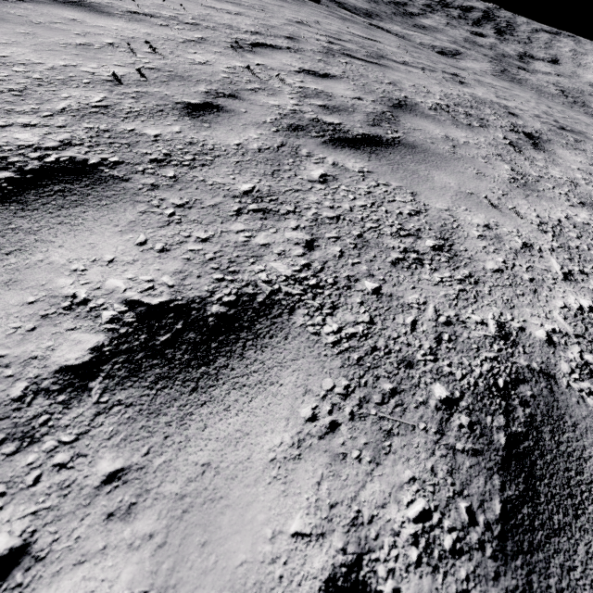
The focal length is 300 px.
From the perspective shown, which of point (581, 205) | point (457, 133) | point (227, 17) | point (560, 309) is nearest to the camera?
point (560, 309)

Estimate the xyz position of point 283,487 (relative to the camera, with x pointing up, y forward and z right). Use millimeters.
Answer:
(-478, 741, -34)

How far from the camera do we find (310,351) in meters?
1.03

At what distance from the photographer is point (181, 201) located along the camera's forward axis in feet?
4.72

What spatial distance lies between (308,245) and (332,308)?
0.39m

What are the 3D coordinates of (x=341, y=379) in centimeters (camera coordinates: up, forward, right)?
(-27, 98, 15)

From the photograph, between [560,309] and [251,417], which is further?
[560,309]

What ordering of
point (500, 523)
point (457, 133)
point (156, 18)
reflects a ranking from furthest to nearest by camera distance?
point (156, 18)
point (457, 133)
point (500, 523)

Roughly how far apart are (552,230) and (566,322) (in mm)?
1138

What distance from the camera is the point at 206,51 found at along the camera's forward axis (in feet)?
10.8

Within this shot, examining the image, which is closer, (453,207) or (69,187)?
(69,187)

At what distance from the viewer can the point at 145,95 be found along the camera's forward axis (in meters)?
2.14

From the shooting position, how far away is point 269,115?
8.05ft

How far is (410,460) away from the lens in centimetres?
85

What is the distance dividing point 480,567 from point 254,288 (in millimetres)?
1025

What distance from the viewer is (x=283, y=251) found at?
1.36 meters

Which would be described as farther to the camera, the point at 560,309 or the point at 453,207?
the point at 453,207

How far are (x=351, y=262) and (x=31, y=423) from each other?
1.23 meters

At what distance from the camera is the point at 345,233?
1569 mm

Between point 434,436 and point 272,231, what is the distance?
1.07m

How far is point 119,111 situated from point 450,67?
42.3 feet

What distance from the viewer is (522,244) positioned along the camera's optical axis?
1.95m

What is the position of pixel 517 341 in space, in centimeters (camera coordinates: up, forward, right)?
(-20, 130, 97)
